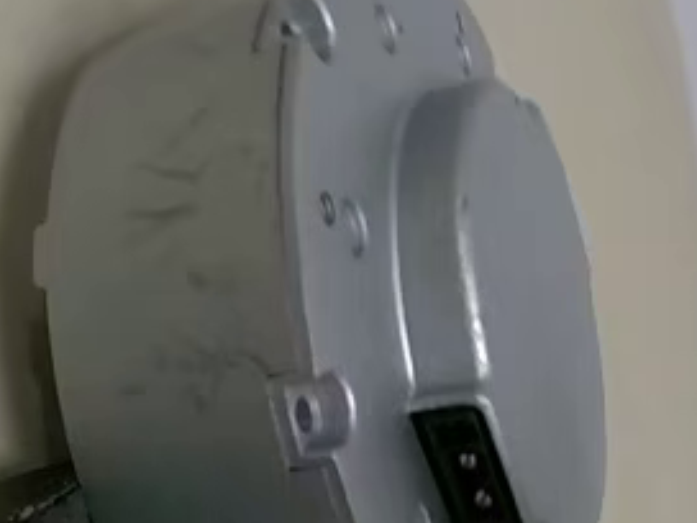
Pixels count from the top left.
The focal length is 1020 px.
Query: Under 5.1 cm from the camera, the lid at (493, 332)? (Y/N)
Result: N
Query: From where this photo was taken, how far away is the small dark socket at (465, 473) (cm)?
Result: Along the camera's viewing axis, the small dark socket at (465, 473) is 9.4 cm out.
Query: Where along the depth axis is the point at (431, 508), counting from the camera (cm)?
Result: The camera is separated from the point at (431, 508) by 9.4 cm.
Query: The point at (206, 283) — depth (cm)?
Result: The camera sees the point at (206, 283) at a depth of 8.4 cm.
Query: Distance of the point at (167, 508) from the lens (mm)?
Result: Along the camera's viewing axis, the point at (167, 508) is 86 mm out.
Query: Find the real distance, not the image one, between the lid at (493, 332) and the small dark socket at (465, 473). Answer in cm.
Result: In the real scene, the lid at (493, 332) and the small dark socket at (465, 473) are separated by 1.4 cm, point to point.
